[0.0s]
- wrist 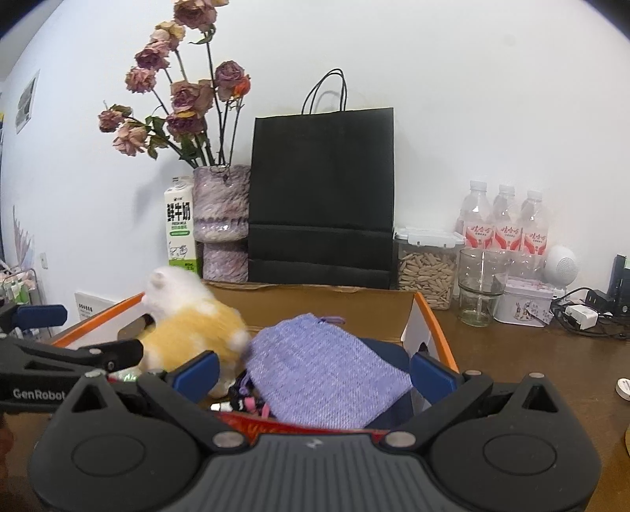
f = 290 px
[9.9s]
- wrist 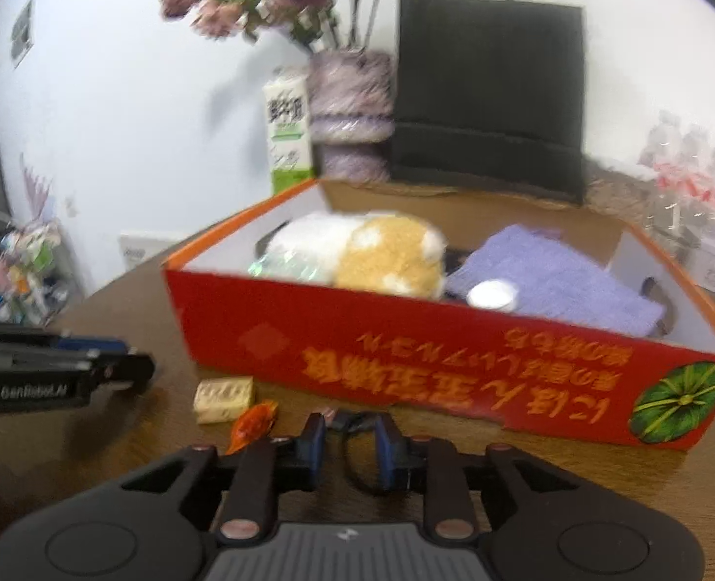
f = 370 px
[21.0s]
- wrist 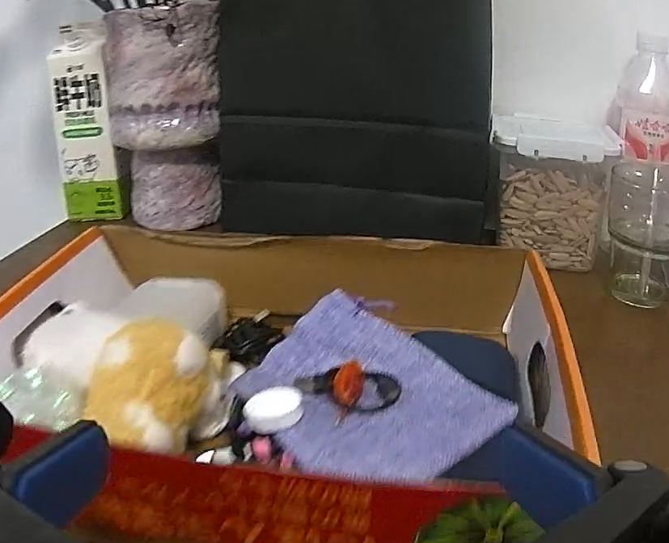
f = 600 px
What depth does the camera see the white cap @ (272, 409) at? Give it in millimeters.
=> 302 mm
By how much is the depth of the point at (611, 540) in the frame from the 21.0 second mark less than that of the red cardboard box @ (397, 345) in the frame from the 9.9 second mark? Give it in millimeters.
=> 94 mm
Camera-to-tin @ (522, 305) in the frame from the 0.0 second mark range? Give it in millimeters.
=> 394 mm
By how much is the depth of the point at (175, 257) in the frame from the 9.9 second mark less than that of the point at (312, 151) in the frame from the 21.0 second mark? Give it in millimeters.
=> 359 mm
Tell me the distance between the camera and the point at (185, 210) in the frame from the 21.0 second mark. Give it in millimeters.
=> 630 mm
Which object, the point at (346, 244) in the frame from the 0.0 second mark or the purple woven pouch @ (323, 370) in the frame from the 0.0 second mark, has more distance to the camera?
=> the point at (346, 244) in the frame from the 0.0 second mark
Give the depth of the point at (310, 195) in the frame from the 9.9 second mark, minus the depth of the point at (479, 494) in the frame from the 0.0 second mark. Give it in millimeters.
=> 322 mm
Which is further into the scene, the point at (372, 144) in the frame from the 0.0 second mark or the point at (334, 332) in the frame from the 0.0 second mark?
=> the point at (372, 144) in the frame from the 0.0 second mark
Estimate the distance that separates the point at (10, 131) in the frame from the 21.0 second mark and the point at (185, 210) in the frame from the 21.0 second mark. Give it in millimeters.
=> 385 mm
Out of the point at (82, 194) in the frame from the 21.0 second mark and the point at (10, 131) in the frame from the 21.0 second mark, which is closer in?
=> the point at (82, 194) in the frame from the 21.0 second mark
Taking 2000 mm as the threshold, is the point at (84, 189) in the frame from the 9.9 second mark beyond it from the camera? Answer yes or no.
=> no
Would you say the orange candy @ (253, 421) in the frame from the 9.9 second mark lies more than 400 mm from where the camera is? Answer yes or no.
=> no
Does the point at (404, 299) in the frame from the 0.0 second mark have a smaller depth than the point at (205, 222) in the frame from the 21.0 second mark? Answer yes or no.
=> yes
